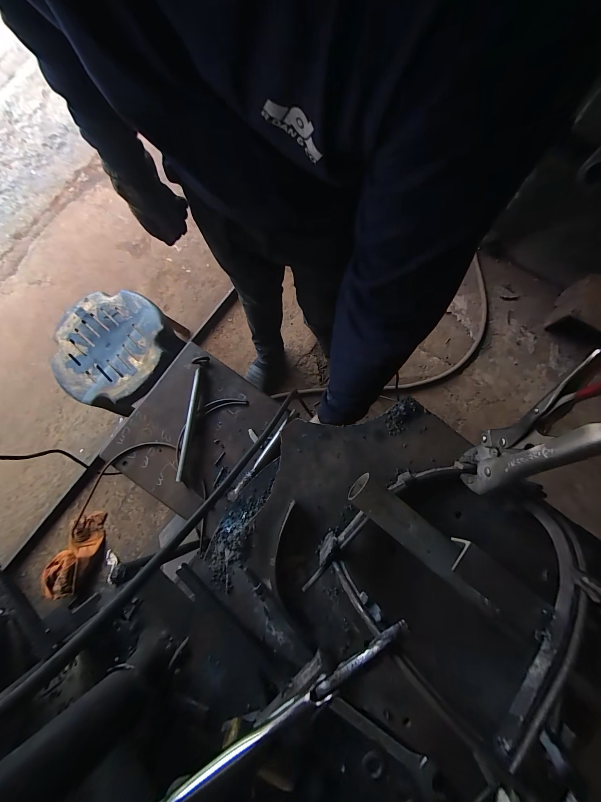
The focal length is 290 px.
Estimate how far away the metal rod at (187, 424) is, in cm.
61.7
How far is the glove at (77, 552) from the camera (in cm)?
106.1
